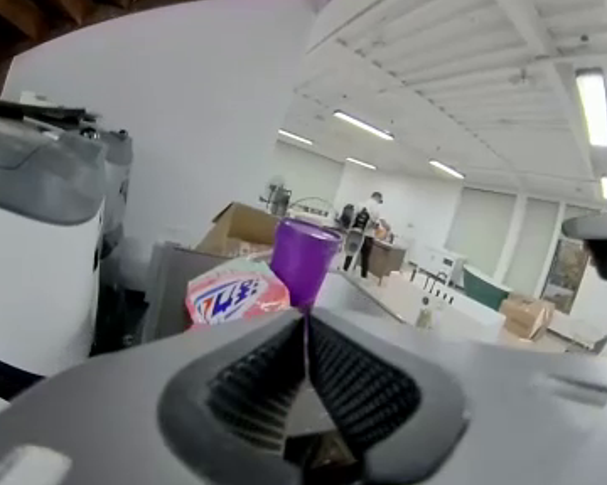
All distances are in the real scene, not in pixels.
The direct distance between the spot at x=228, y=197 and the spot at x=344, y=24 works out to 151 cm.
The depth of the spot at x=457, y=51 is 155 cm.
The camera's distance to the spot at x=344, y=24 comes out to 140 cm.
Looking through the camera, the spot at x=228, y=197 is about 152 cm away.
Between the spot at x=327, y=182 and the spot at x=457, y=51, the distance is 519 cm.
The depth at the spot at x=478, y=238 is 518 cm.
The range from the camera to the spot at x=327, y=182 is 670 cm.
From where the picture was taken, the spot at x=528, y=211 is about 435 cm away.
